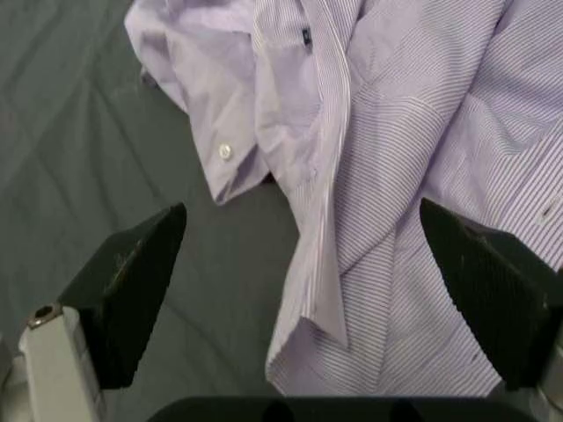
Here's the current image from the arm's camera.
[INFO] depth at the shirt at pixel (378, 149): 20.1 cm
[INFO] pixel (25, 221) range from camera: 28.2 cm
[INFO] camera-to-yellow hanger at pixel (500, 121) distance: not in frame
